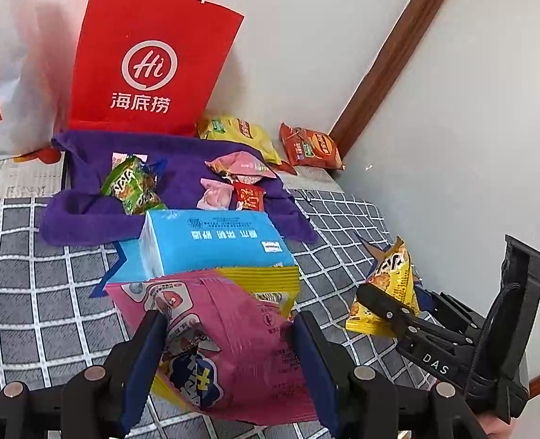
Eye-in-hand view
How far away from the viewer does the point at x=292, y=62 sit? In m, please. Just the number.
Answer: 0.596
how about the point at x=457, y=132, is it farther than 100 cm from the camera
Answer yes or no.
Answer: no
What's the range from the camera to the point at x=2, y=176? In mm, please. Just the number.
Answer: 273
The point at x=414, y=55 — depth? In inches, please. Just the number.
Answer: 24.6
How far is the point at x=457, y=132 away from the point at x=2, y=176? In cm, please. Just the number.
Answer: 88.5
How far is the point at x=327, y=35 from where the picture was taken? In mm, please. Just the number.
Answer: 573
